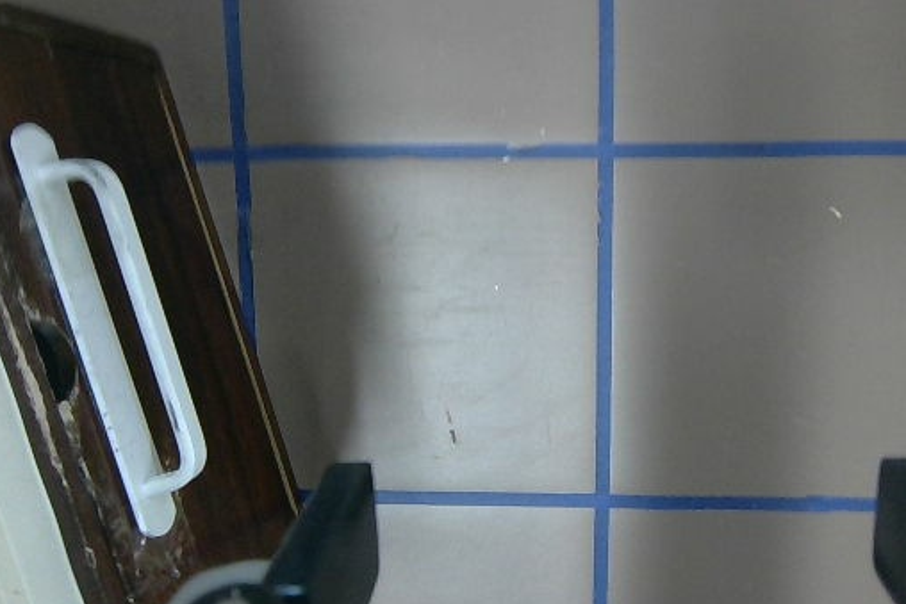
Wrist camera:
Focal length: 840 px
<question>Quick question, how long is the white handle at column 43, row 171 (centimetres)?</question>
<answer>16.2 cm.</answer>
<question>Find the depth of the white handle at column 43, row 171. In centimetres, please.</question>
<answer>37.7 cm.</answer>
